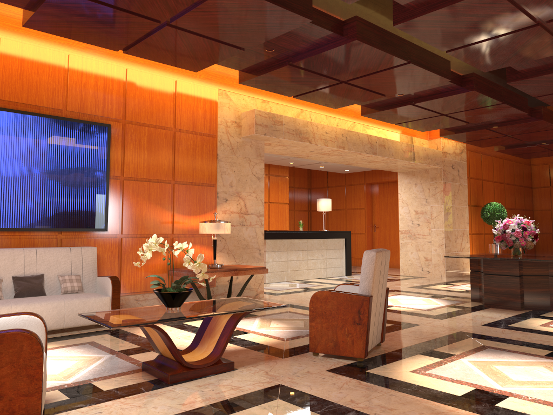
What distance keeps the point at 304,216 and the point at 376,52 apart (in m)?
11.5

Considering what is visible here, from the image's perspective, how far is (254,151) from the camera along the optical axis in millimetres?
8365

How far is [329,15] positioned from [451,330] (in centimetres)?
384

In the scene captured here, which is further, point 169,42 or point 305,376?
point 169,42

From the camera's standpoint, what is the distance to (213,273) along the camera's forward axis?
6511mm

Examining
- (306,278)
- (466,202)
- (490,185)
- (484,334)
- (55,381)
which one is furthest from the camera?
(490,185)

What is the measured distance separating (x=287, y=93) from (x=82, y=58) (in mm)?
2978

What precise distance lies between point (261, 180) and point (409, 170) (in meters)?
5.63

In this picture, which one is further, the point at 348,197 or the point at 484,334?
the point at 348,197

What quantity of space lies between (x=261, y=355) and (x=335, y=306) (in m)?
0.83

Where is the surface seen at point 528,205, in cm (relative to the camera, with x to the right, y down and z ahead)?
(876, 58, 1660)

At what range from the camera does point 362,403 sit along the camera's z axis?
3.14 metres

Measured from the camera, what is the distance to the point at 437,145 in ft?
40.0

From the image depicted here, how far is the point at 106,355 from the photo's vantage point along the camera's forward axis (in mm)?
4381

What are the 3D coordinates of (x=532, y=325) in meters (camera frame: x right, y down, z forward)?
(3.11, 1.66, 5.80)

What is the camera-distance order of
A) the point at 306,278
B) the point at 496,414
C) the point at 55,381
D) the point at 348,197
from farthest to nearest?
the point at 348,197 → the point at 306,278 → the point at 55,381 → the point at 496,414

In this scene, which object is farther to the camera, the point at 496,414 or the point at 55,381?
the point at 55,381

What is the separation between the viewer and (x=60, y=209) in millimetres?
6004

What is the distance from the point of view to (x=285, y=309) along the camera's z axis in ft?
22.9

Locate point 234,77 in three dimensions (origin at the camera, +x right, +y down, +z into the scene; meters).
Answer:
(-0.71, -1.88, 8.15)

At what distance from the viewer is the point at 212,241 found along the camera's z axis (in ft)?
22.8

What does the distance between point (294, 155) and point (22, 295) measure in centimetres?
608

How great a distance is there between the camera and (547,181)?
16567 mm
